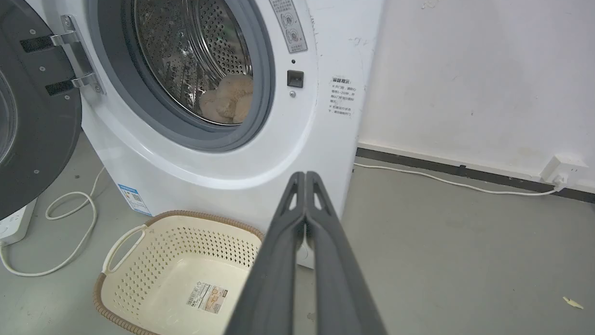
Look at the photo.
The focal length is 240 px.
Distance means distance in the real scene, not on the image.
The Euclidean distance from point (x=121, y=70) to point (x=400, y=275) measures 76.6 cm.
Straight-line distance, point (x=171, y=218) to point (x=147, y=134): 19.8 cm.
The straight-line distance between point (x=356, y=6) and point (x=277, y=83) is 14.0 cm.
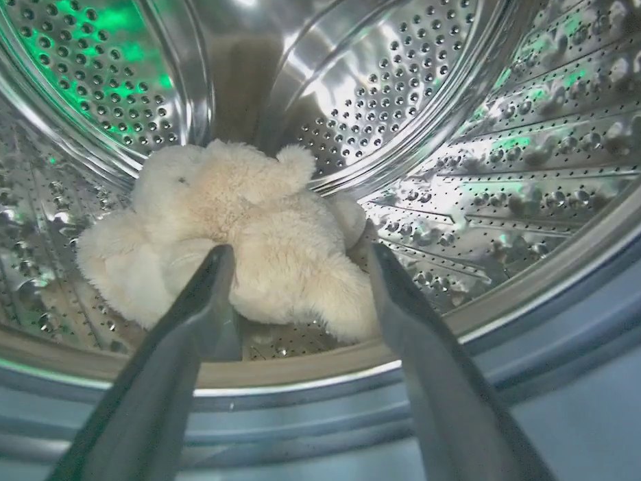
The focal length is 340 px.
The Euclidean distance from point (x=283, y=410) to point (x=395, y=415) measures 5.1 cm.
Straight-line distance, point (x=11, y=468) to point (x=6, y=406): 2.2 cm.
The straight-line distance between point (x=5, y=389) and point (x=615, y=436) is 21.8 cm.
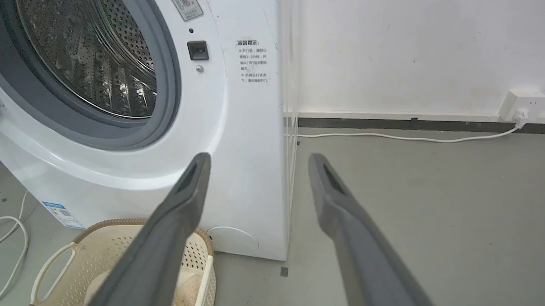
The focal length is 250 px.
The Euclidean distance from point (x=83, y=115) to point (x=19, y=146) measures 13.1 cm.
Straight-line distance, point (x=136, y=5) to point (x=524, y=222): 89.9 cm.
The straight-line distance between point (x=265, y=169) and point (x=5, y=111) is 48.3 cm.
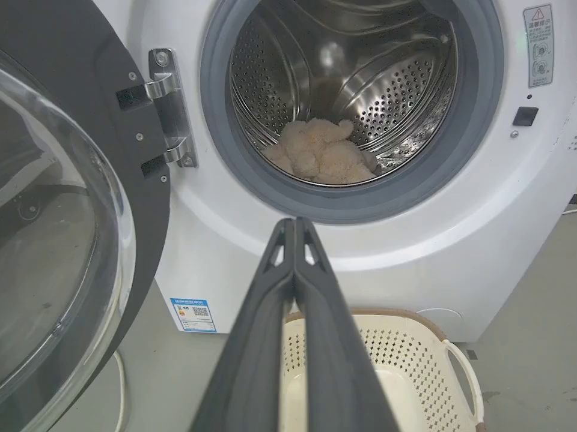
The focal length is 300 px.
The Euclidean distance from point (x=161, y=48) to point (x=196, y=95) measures 5.7 cm.
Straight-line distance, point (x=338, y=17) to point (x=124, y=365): 83.7 cm.
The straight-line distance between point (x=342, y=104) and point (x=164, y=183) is 49.8 cm.
